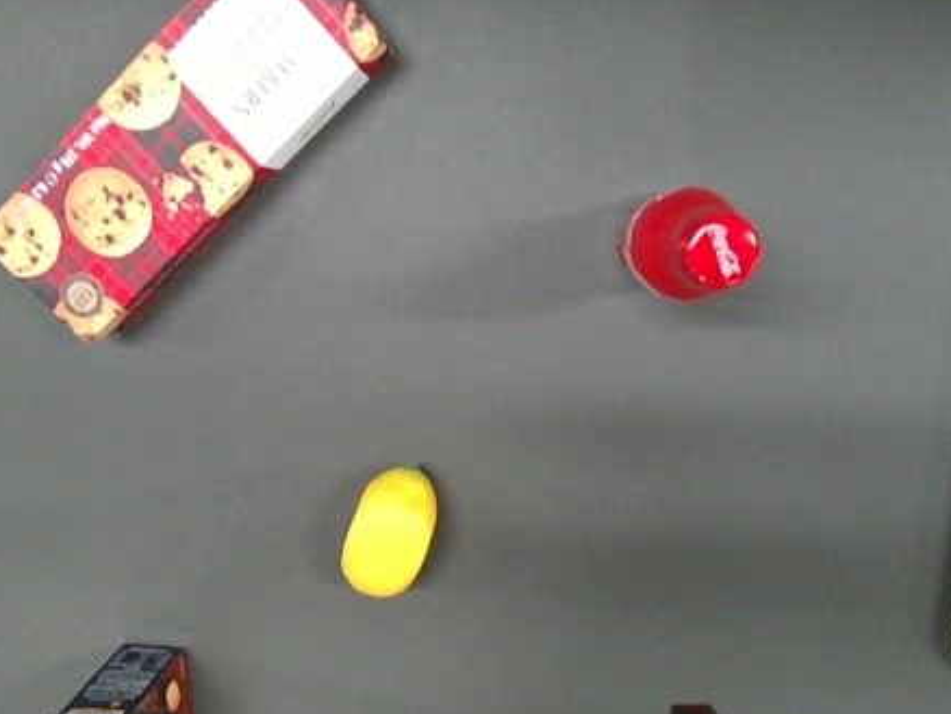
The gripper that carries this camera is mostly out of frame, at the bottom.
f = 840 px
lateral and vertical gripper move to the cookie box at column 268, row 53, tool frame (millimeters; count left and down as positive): (95, -204)
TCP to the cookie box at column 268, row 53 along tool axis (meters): 0.308
